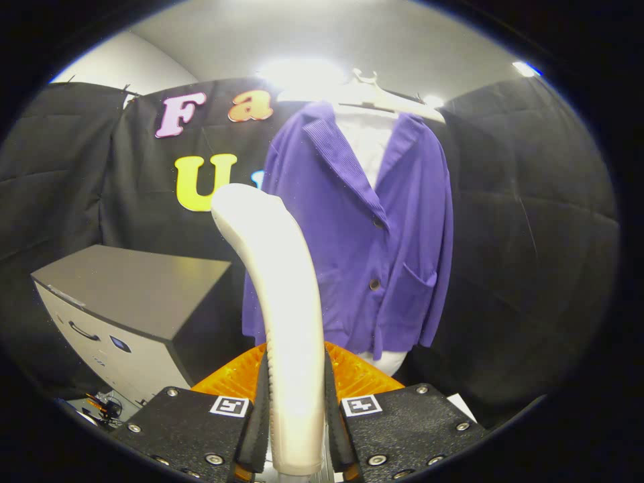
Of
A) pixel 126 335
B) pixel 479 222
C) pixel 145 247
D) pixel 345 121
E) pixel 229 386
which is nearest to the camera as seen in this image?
pixel 229 386

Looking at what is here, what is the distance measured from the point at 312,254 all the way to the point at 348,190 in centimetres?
14.2

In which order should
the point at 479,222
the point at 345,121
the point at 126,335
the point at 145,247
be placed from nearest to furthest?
the point at 126,335, the point at 345,121, the point at 479,222, the point at 145,247

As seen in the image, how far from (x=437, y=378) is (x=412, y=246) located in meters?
0.82

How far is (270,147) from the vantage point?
37.2cm

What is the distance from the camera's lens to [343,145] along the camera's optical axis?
0.36 metres

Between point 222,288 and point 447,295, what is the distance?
84.9 centimetres

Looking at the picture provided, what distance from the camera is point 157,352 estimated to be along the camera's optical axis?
0.24 m

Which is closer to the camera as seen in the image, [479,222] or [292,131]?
[292,131]

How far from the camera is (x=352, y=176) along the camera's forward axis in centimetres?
35.5

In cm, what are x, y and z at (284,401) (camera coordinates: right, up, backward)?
(-1.4, -8.6, -7.6)

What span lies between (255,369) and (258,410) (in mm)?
36

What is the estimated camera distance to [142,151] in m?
0.70

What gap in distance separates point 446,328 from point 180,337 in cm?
92.6

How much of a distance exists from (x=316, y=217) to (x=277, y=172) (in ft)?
0.38

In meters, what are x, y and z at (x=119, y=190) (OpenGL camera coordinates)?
(-0.966, 0.309, -0.695)

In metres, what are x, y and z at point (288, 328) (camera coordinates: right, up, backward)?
(-0.017, -0.051, -0.104)

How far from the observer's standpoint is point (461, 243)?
78.3 centimetres

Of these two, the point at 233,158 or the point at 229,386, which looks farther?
the point at 233,158

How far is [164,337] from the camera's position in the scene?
0.784 ft

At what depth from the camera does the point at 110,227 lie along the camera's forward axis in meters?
0.71

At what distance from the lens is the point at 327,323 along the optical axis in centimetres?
39.1

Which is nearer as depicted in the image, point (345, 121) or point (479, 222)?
point (345, 121)
